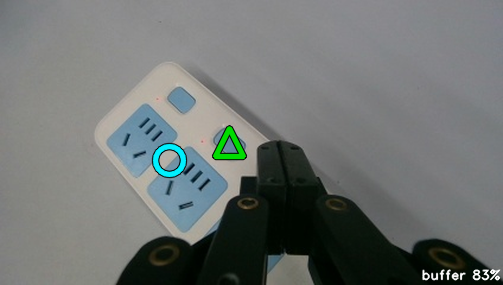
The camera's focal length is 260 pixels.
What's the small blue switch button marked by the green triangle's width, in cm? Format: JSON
{"result_cm": 1.2}
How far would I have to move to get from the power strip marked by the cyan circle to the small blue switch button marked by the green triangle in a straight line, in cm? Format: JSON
{"result_cm": 3.5}
